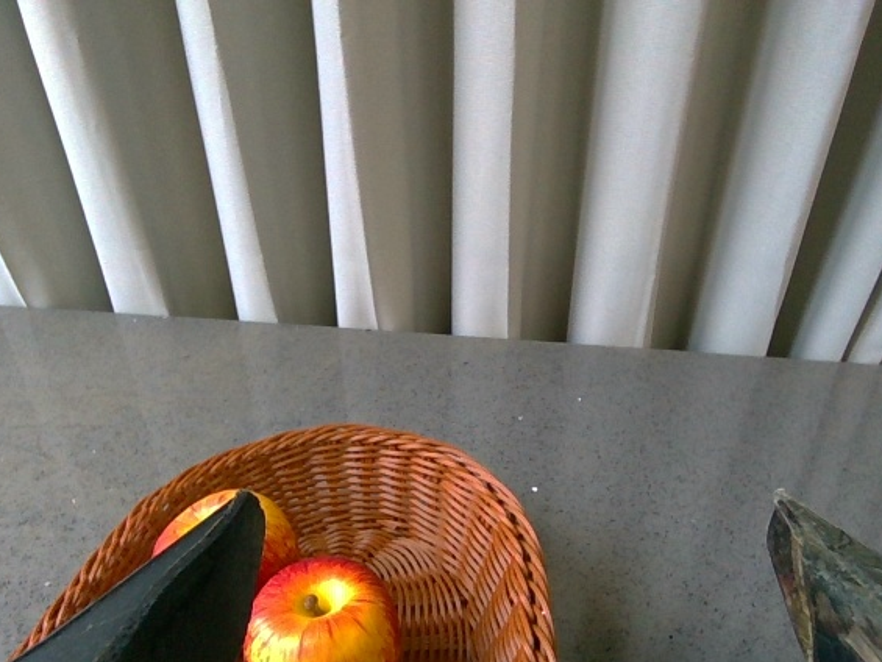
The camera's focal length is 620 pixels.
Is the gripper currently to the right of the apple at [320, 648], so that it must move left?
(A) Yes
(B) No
A
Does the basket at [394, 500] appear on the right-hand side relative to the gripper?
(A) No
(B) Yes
A
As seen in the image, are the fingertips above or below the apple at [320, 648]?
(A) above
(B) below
A
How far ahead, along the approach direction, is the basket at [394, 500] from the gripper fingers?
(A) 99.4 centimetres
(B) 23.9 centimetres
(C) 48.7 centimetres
B
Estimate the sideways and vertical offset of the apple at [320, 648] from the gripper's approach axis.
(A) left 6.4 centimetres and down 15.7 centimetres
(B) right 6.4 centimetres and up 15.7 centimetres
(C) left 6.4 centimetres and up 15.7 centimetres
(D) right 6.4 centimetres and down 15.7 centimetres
A
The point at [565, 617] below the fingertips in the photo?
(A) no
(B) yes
B
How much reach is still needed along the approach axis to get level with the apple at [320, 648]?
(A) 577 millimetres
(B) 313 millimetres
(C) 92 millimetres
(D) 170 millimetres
C
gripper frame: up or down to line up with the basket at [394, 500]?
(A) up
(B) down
B
